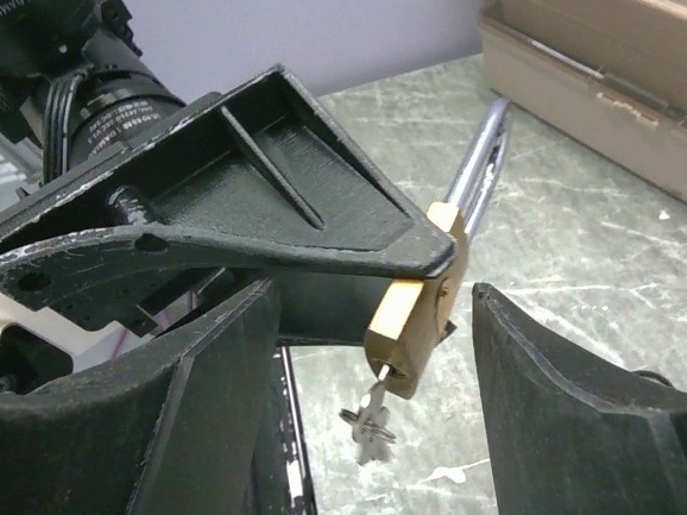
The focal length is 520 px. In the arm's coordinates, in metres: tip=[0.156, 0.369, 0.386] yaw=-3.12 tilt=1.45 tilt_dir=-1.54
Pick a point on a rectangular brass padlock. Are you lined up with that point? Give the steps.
Rectangular brass padlock: at (405, 331)
Where the gripper would land if it went straight down: (372, 291)
Gap right in the picture ~ 0.011 m
Gap up in the picture ~ -0.015 m
Picture right, in the arm's axes = (cos(yaw), sin(yaw)) = (cos(-3.12), sin(-3.12)) = (-1.000, -0.022)
Picture up, in the arm's axes = (-sin(yaw), cos(yaw)) = (0.022, -1.000)
Move = gap right * picture right + gap up * picture up = 0.011 * (-1.000, -0.022) + (-0.015) * (0.022, -1.000) = (-0.011, 0.015) m
Goal = tip + move = (0.156, 0.369) + (-0.011, 0.015) = (0.145, 0.384) m
Length of the move = sqrt((-0.011)**2 + 0.015**2) = 0.019 m
Lined up (within 0.02 m)? 0.019 < 0.02, so yes
